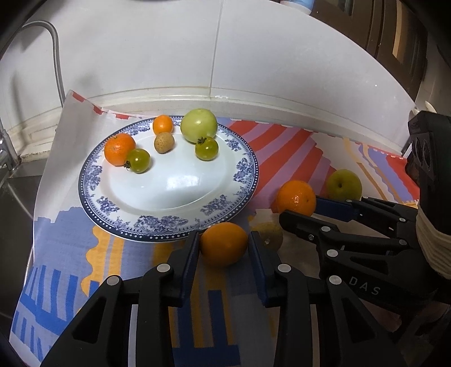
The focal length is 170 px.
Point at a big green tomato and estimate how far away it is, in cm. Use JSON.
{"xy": [199, 122], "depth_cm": 20.4}
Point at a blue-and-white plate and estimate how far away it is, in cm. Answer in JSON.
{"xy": [183, 192], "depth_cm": 17.1}
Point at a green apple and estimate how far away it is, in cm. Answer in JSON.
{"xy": [343, 184], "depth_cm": 16.7}
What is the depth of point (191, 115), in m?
0.204
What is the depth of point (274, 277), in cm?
7.3
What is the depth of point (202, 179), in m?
0.187
